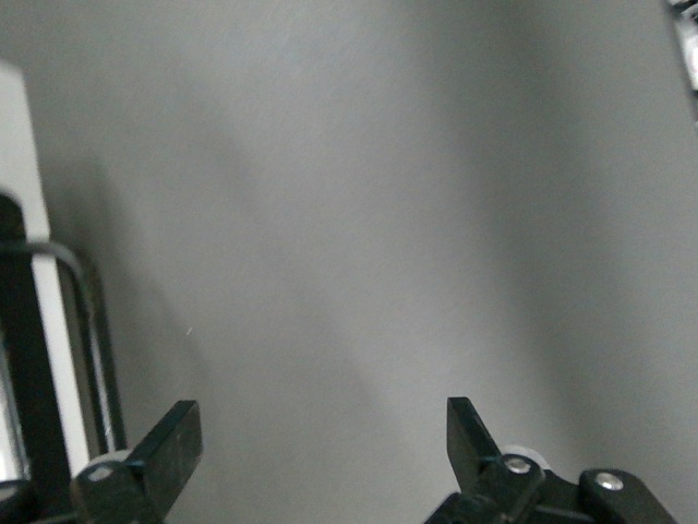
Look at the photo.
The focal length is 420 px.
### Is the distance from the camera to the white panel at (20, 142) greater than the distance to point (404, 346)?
No.

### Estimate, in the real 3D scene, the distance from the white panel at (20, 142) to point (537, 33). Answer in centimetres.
About 34.5 cm.

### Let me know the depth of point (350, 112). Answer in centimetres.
About 31.9 cm.

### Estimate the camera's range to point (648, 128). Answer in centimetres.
About 34.6 cm.

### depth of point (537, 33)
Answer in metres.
About 0.323 m.

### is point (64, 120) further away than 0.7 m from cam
No.

